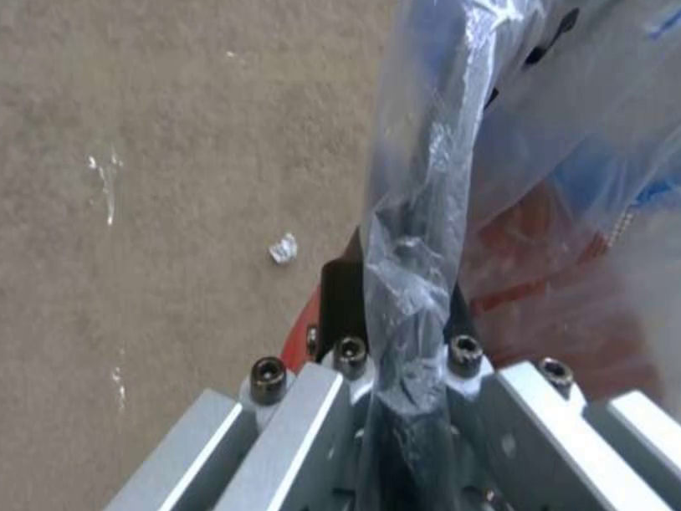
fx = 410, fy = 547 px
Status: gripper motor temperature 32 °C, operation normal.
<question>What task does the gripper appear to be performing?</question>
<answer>It appears to be grasping and handling a piece of clear plastic.</answer>
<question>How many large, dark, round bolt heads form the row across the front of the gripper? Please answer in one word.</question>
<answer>Four</answer>
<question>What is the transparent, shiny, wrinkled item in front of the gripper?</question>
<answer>It is a piece of clear plastic, such as a bag or wrapper.</answer>
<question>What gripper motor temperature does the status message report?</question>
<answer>32 °C</answer>
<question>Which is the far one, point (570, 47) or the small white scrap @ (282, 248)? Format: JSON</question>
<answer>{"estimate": "small white scrap @ (282, 248)"}</answer>
